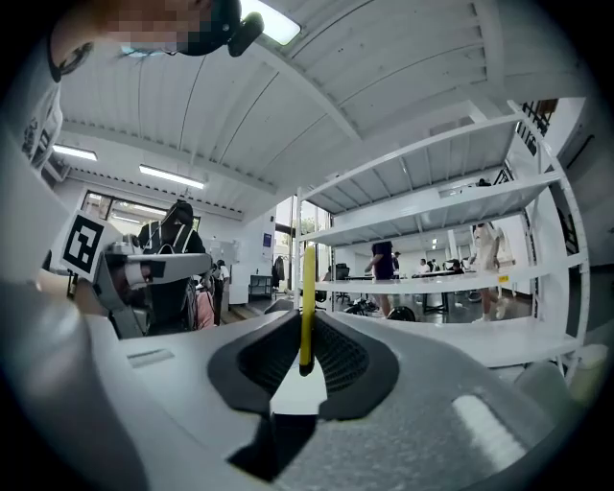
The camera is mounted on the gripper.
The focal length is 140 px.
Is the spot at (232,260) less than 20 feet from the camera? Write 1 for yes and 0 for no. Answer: 1
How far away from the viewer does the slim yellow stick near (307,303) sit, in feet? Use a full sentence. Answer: From the viewpoint of this photo, the slim yellow stick near (307,303) is 0.3 feet away.
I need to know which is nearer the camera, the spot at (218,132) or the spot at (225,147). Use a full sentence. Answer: Of the spot at (218,132) and the spot at (225,147), the one in front from the camera's view is the spot at (218,132).
